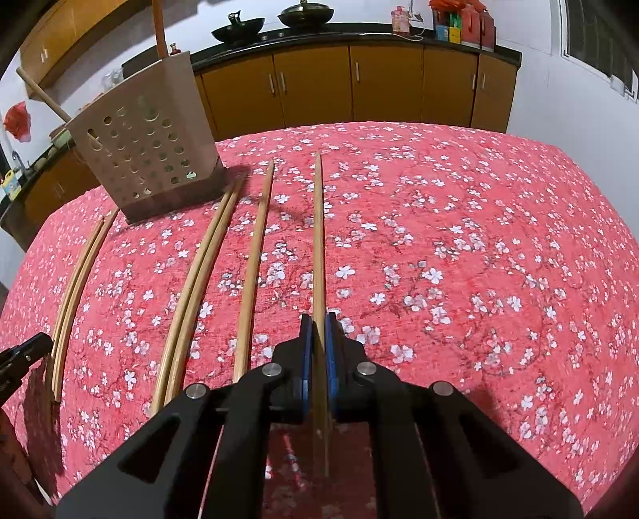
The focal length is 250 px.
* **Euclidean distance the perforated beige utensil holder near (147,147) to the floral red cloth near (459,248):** 10.4 in.
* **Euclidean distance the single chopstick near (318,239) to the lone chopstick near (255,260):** 1.8 in.
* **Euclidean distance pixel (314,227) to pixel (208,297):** 3.5 in.
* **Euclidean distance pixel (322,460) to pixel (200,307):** 4.6 in.
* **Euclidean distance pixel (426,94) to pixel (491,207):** 53.4 in.
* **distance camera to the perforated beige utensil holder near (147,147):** 6.3 in.
